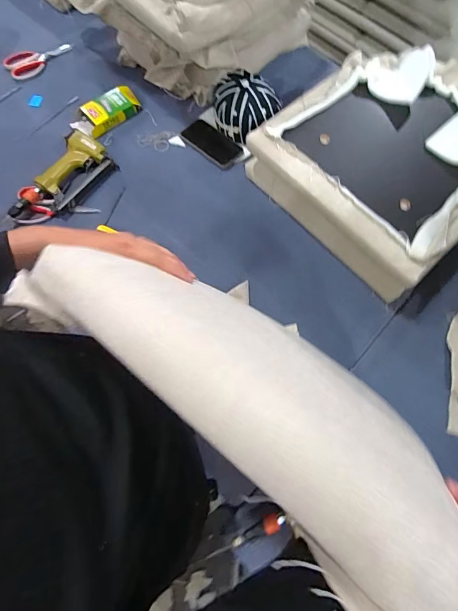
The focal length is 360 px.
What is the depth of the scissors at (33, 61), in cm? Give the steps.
Edge pixels: (8, 72), (71, 45)
True size across the line of sight ~ 19.3 cm
Size in the image = sqrt((71 - 8)**2 + (72 - 45)**2) = 69 px
Distance from the camera = focal length * true size / size in the image = 360 * 19.3 / 69 = 100.7 cm
